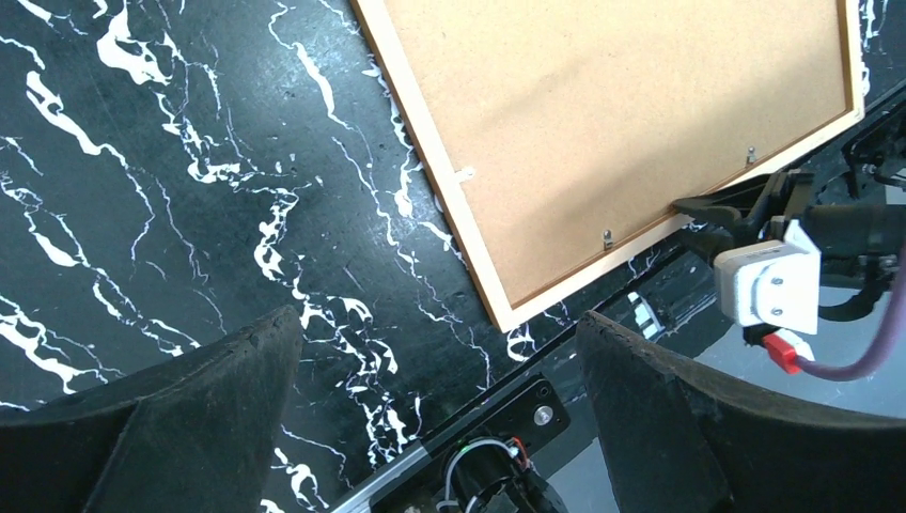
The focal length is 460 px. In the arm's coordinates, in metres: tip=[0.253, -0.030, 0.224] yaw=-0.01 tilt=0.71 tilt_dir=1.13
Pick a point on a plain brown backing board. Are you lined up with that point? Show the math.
Plain brown backing board: pixel (602, 102)
Where the gripper would land if lowered vertically: (345, 220)
Gap right in the image ~ 0.206 m
Gap up in the image ~ 0.088 m
Image right, in the arm's axes = (cos(yaw), sin(yaw)) = (cos(-0.01), sin(-0.01)) = (1.000, -0.010)
Image up, in the arm's axes = (-sin(yaw), cos(yaw)) = (0.010, 1.000)
Move = gap right * image right + gap up * image up = 0.206 * (1.000, -0.010) + 0.088 * (0.010, 1.000) = (0.207, 0.086) m
New position = tip + move = (0.253, -0.030) + (0.207, 0.086) = (0.460, 0.056) m
Distance to move = sqrt(0.207**2 + 0.086**2) = 0.224 m
Lined up (within 0.02 m)? 0.224 >= 0.02, so no
